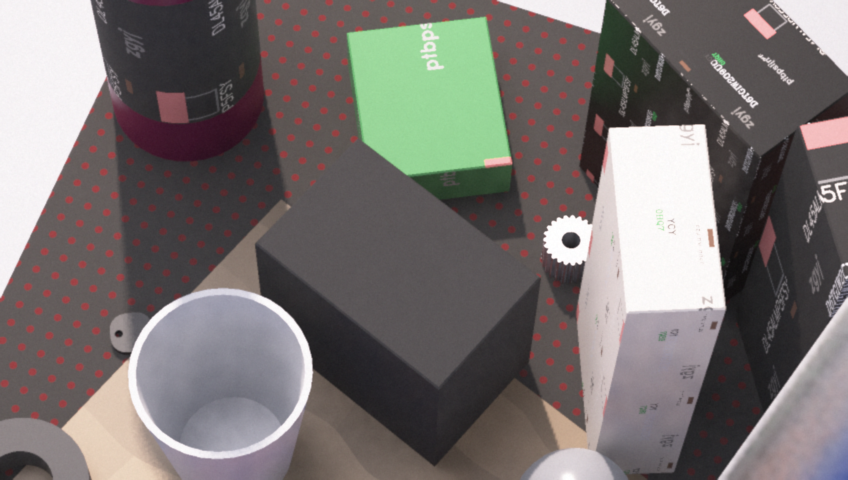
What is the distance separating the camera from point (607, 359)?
1.032m

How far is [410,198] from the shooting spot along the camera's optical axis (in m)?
1.078

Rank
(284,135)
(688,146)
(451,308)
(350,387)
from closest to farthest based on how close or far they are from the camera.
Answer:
(688,146) < (451,308) < (350,387) < (284,135)

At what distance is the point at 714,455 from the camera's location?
1133mm

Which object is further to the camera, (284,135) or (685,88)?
(284,135)

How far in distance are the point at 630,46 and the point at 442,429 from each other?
19.2 cm

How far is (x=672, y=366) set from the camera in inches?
39.71

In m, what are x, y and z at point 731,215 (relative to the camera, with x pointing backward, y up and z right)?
(-1.077, 0.011, 0.137)

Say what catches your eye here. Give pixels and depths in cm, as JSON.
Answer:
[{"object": "box", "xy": [649, 295], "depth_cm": 95.8}, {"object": "cup", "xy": [222, 385], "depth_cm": 112.7}]

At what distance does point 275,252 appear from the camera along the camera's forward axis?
1066 mm

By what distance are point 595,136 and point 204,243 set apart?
197 millimetres

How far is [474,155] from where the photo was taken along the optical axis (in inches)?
45.86

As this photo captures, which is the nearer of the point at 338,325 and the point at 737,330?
the point at 338,325

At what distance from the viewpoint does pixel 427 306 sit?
3.464ft

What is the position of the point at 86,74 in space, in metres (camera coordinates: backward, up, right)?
(-2.060, 0.141, -0.288)

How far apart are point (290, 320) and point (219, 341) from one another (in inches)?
2.08

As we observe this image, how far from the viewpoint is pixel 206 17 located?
1.079 meters

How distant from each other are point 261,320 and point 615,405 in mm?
161
